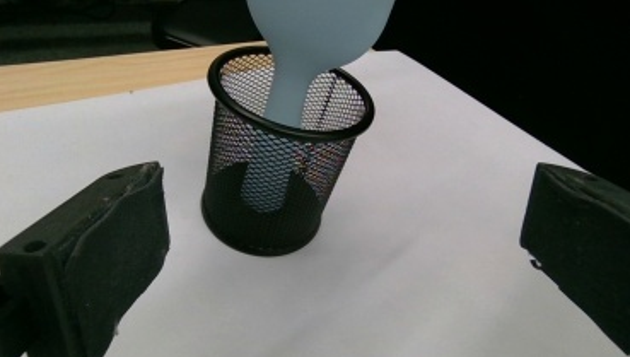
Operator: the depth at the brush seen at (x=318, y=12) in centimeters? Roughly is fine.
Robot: Approximately 16 cm.
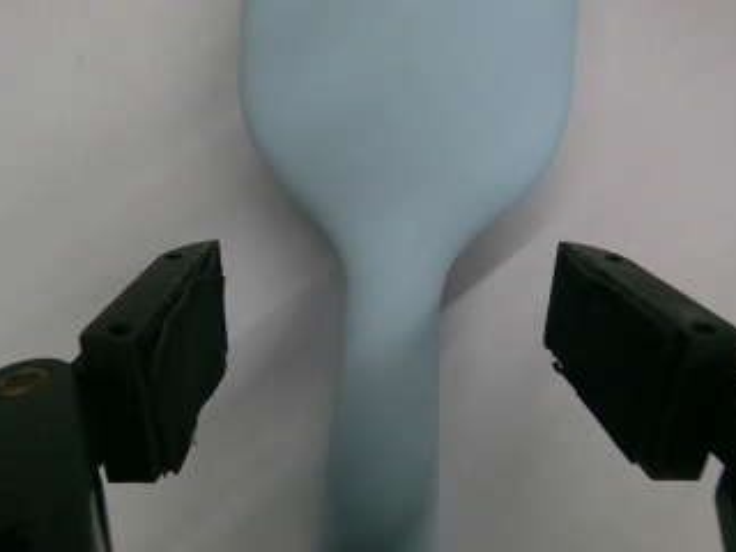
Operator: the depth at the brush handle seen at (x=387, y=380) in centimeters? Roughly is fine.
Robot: Approximately 10 cm.
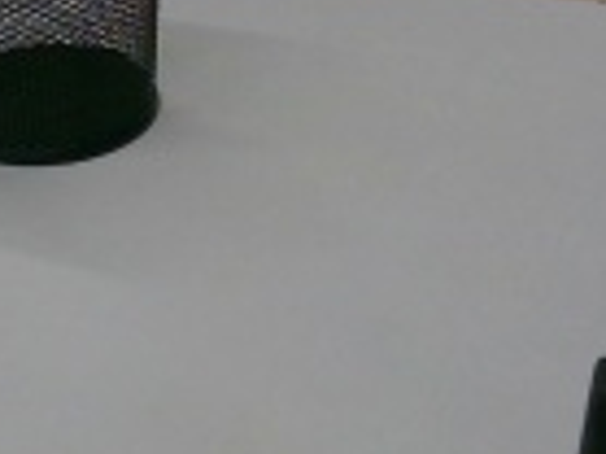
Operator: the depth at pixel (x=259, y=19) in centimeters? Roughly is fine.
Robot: Approximately 43 cm.
